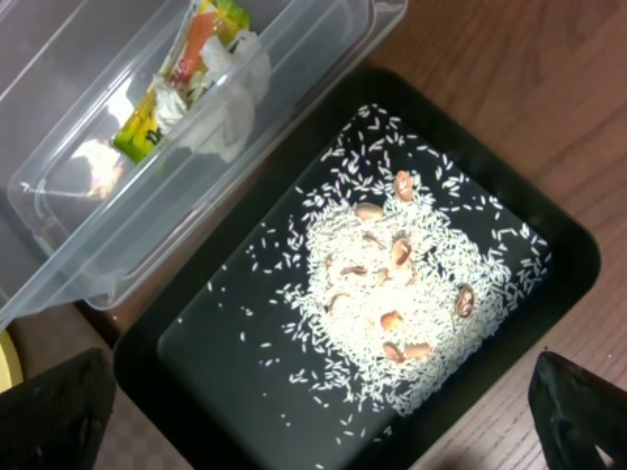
**Question:** Quick one: depth of the spot at pixel column 494, row 39? I need it in inches.
**Answer:** 10.9

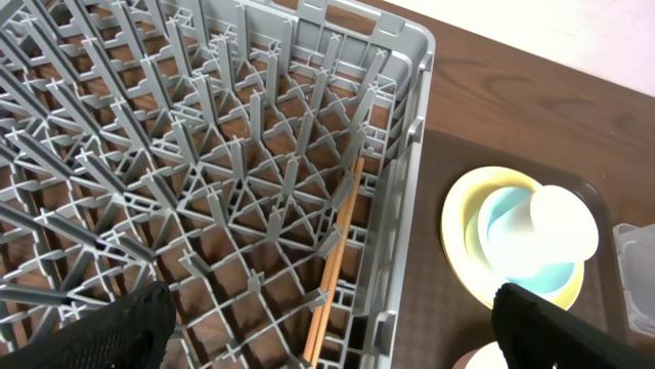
**Question:** Quick one: depth of the spot at pixel column 568, row 106? I need it in inches.
**Answer:** 20.8

